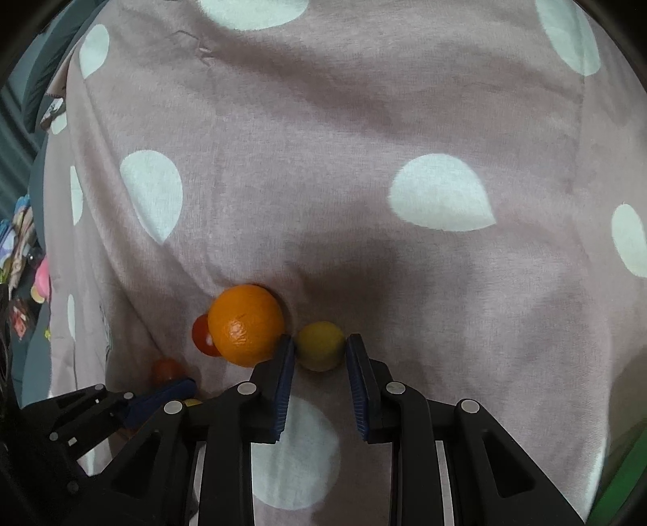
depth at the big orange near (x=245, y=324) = 11.5 cm
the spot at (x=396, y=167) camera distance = 13.7 cm
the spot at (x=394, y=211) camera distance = 12.7 cm
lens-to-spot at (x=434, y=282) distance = 10.9 cm
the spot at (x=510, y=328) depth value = 9.1 cm
